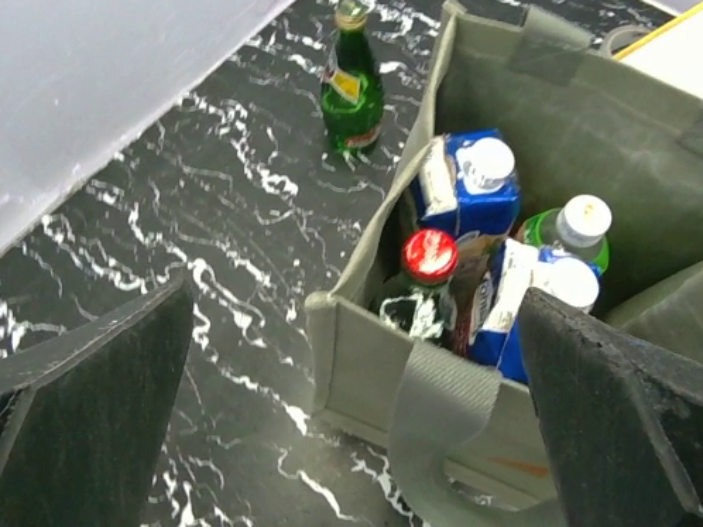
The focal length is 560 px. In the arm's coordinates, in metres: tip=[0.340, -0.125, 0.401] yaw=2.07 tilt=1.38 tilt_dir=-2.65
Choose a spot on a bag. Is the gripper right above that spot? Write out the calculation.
Bag: at (699, 182)
Going straight down, the gripper lands at: (343, 463)
Gap right in the picture ≈ 0.212 m
Gap up in the picture ≈ 0.130 m
Picture right, in the arm's axes = (cos(yaw), sin(yaw)) = (cos(2.07), sin(2.07)) = (-0.479, 0.878)
Picture up, in the arm's axes = (-sin(yaw), cos(yaw)) = (-0.878, -0.479)
Move = gap right × picture right + gap up × picture up = 0.212 × (-0.479, 0.878) + 0.130 × (-0.878, -0.479) = (-0.216, 0.124) m
Target = tip + move = (0.340, -0.125) + (-0.216, 0.124) = (0.124, -0.001) m
Length of the move = √((-0.216)² + 0.124²) = 0.249 m
Lined up (within 0.02 m)? 0.249 ≥ 0.02, so no
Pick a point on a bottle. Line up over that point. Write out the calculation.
Bottle: at (350, 79)
Going straight down, the gripper lands at: (343, 463)
Gap right in the picture ≈ 0.002 m
Gap up in the picture ≈ 0.334 m
Picture right, in the arm's axes = (cos(yaw), sin(yaw)) = (cos(2.07), sin(2.07)) = (-0.479, 0.878)
Picture up, in the arm's axes = (-sin(yaw), cos(yaw)) = (-0.878, -0.479)
Move = gap right × picture right + gap up × picture up = 0.002 × (-0.479, 0.878) + 0.334 × (-0.878, -0.479) = (-0.294, -0.158) m
Target = tip + move = (0.340, -0.125) + (-0.294, -0.158) = (0.046, -0.283) m
Length of the move = √((-0.294)² + (-0.158)²) = 0.334 m
Already lined up (within 0.02 m)? 0.334 ≥ 0.02, so no
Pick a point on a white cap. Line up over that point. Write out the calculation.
White cap: at (586, 218)
Going straight down, the gripper lands at: (343, 463)
Gap right in the picture ≈ 0.153 m
Gap up in the picture ≈ 0.122 m
Picture right, in the arm's axes = (cos(yaw), sin(yaw)) = (cos(2.07), sin(2.07)) = (-0.479, 0.878)
Picture up, in the arm's axes = (-sin(yaw), cos(yaw)) = (-0.878, -0.479)
Move = gap right × picture right + gap up × picture up = 0.153 × (-0.479, 0.878) + 0.122 × (-0.878, -0.479) = (-0.180, 0.076) m
Target = tip + move = (0.340, -0.125) + (-0.180, 0.076) = (0.160, -0.049) m
Length of the move = √((-0.180)² + 0.076²) = 0.195 m
Already lined up (within 0.02 m)? 0.195 ≥ 0.02, so no
